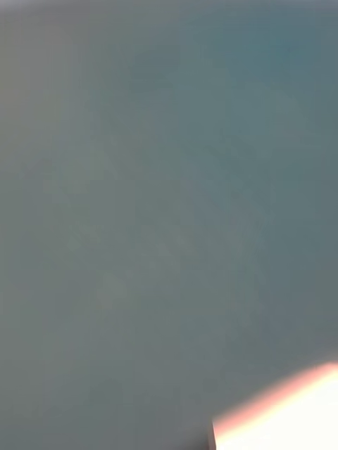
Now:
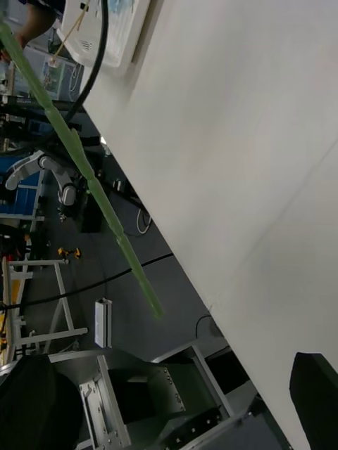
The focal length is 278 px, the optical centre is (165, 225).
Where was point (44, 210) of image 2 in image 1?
out of view
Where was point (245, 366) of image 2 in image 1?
out of view
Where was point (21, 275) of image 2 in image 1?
out of view
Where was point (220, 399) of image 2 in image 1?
out of view
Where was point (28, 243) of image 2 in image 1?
out of view
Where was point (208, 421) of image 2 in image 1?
out of view
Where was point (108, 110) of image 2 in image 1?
out of view
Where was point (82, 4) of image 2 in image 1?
out of view
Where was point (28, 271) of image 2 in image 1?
out of view
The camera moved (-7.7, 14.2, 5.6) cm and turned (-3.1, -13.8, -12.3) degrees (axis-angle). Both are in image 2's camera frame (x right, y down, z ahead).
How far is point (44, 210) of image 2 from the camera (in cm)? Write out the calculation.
Same point in image 1: out of view, so can't triangulate
Depth ≈ 470.7 cm
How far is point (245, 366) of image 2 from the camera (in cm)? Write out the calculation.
Same point in image 1: out of view, so can't triangulate
Depth ≈ 33.1 cm
